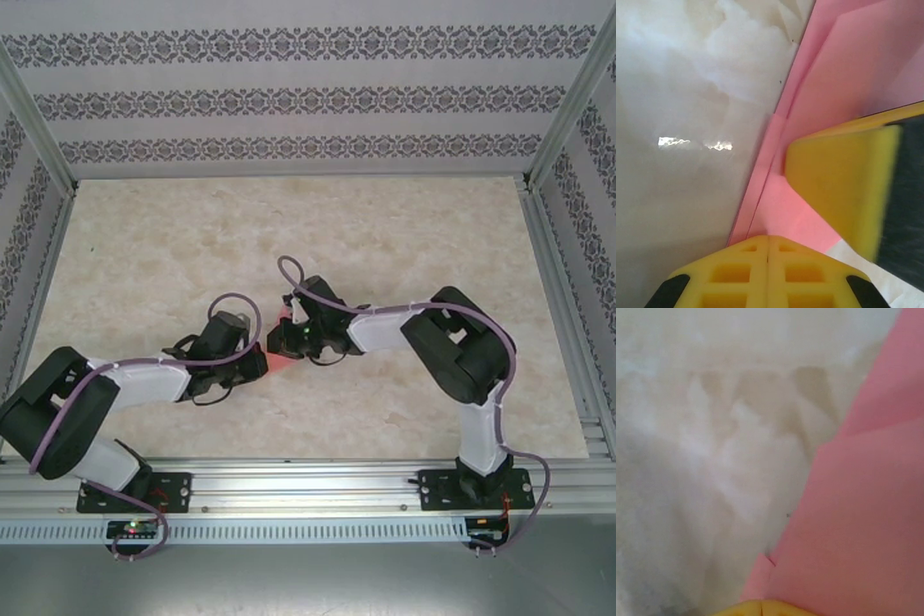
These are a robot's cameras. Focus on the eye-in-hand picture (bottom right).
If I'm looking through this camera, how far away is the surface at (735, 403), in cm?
9.3 centimetres or so.
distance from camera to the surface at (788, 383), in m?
I'd say 0.079 metres.
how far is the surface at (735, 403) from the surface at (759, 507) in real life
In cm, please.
Somewhere around 2.8 centimetres.
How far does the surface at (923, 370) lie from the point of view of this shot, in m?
Close to 0.056 metres.
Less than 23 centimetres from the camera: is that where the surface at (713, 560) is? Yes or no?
Yes
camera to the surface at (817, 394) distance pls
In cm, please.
I'd estimate 7.4 centimetres.
